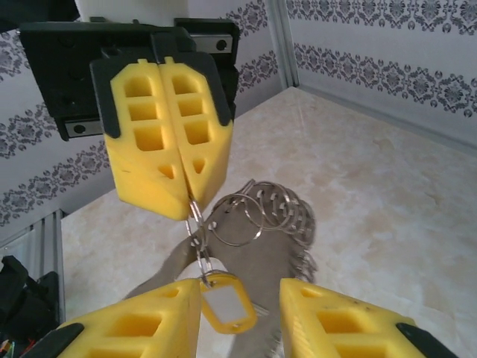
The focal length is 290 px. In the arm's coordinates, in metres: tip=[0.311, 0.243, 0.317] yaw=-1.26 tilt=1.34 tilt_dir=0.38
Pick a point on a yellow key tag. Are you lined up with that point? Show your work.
Yellow key tag: at (227, 309)
Where the gripper would land if lowered straight down: below the picture
Gap right in the picture ≈ -0.016 m
Gap up in the picture ≈ 0.013 m
Picture right, in the arm's axes = (cos(yaw), sin(yaw)) = (cos(-1.26), sin(-1.26)) = (0.306, -0.952)
Picture up, in the arm's axes = (-sin(yaw), cos(yaw)) = (0.952, 0.306)
Move = gap right × picture right + gap up × picture up = -0.016 × (0.306, -0.952) + 0.013 × (0.952, 0.306) = (0.007, 0.019) m
New position = tip + move = (0.311, 0.243) + (0.007, 0.019) = (0.318, 0.262) m
Length of the move = √(0.007² + 0.019²) = 0.02025 m
Lined up (within 0.02 m)? 0.02025 ≥ 0.02, so no
